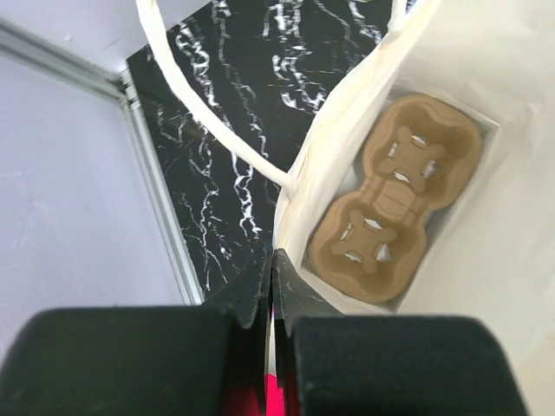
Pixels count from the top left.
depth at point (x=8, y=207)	34.5 centimetres
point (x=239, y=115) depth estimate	46.5 centimetres
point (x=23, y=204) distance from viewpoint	36.2 centimetres
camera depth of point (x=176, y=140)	49.8 centimetres
